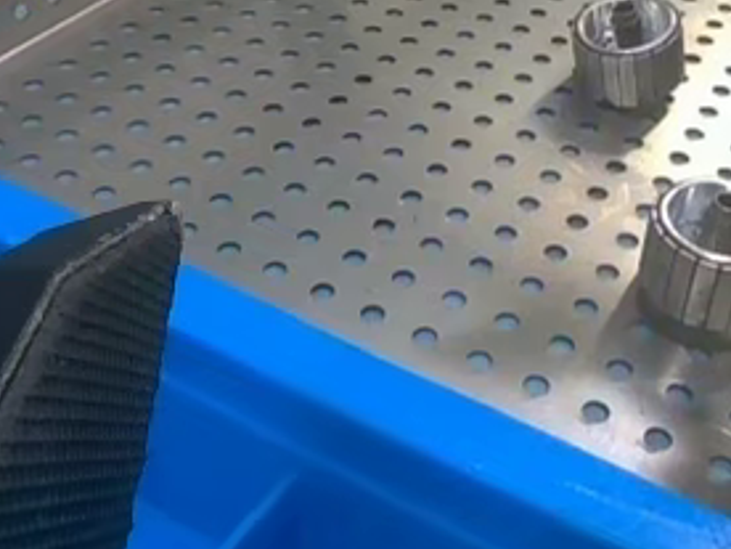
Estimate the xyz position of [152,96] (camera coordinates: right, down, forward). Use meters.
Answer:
(-0.068, -0.057, 0.328)

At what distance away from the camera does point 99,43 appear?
0.35 m

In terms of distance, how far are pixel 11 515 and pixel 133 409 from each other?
0.079 feet

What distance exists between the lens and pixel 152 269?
98 millimetres

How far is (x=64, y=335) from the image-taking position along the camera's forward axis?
0.08m

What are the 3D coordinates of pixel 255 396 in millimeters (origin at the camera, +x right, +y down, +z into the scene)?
(-18, 20, 175)

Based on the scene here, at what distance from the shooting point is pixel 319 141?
0.31 m

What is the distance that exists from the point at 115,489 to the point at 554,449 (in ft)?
0.29

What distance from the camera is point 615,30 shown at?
32.0cm

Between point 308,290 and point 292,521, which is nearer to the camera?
point 292,521

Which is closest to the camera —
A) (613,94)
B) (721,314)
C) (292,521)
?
(292,521)

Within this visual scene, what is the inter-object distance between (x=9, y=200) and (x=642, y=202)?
0.559ft

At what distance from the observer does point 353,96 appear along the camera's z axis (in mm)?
328

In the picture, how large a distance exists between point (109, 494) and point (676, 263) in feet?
0.60

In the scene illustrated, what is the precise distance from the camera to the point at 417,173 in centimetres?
29.9

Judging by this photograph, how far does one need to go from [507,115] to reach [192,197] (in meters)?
0.10

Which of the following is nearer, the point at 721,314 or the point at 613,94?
the point at 721,314

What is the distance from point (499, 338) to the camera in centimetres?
25.2

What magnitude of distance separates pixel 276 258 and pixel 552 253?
0.07 meters

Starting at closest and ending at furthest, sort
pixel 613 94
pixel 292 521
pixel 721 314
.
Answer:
1. pixel 292 521
2. pixel 721 314
3. pixel 613 94

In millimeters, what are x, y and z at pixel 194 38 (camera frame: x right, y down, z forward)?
(-59, -82, 355)

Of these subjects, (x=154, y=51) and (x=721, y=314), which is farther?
(x=154, y=51)

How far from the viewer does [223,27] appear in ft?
1.19
